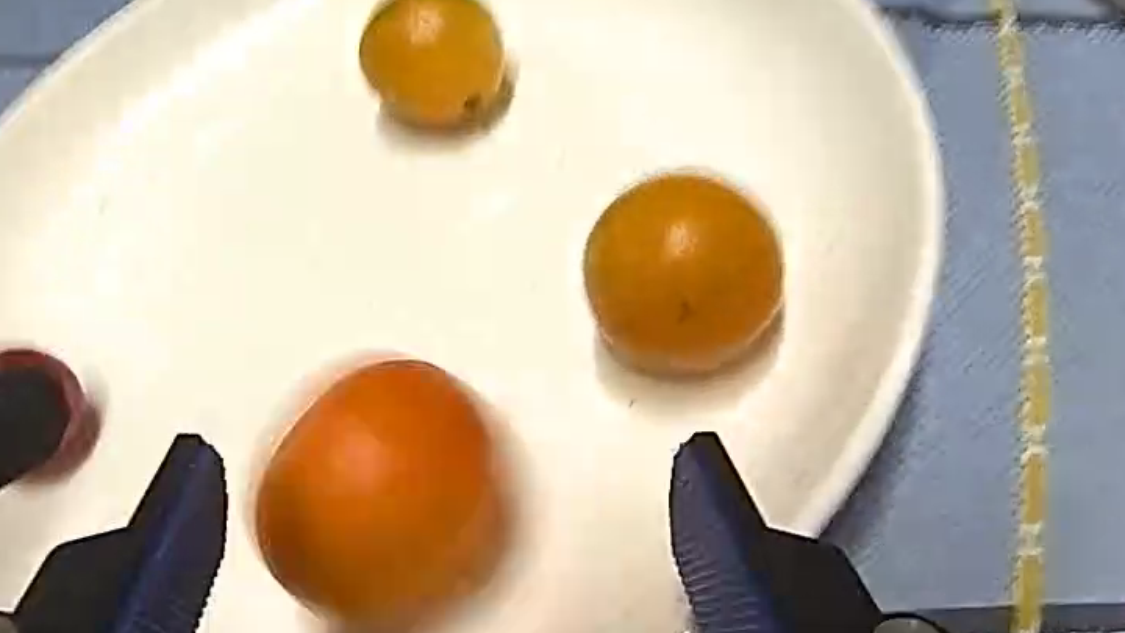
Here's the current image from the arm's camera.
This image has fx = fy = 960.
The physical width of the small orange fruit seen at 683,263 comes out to 3.6 centimetres.
